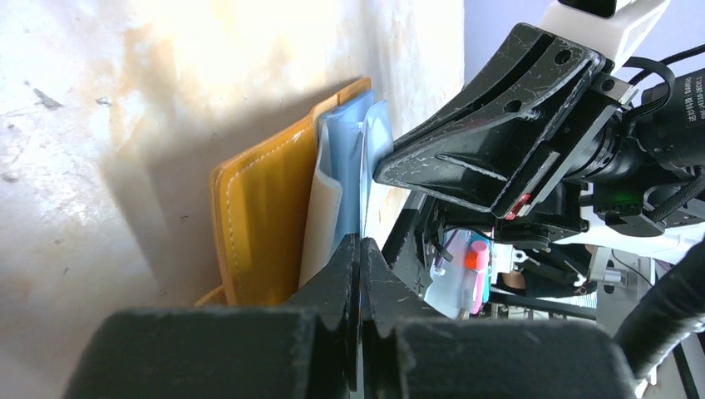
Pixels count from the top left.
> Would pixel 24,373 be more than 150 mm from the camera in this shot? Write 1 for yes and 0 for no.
0
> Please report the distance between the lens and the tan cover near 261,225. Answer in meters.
0.123 m
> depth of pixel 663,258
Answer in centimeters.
39.2 cm
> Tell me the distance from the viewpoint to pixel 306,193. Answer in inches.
5.9 in
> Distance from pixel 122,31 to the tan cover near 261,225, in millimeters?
67 mm
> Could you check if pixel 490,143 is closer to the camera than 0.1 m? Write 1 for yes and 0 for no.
0
